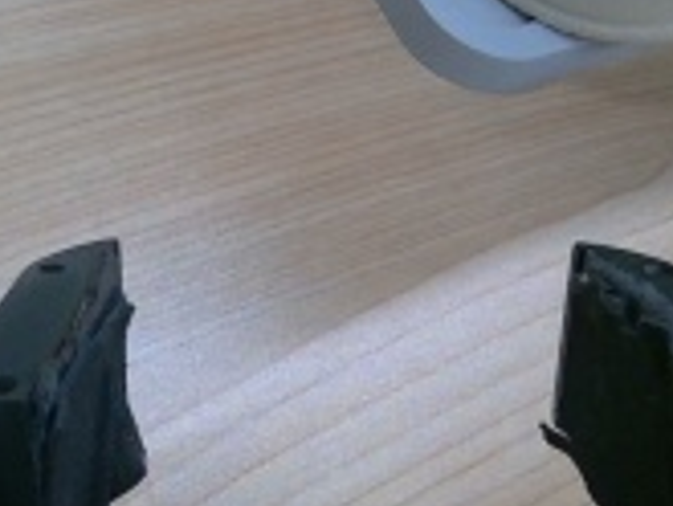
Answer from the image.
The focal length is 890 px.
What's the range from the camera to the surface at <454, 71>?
around 20.5 cm
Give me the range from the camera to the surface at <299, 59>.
around 19.7 cm
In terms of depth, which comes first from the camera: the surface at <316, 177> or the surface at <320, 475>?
the surface at <320, 475>
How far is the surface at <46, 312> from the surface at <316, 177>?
around 10.6 cm
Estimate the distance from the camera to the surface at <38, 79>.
around 17.3 cm
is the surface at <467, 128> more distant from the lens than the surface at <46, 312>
yes
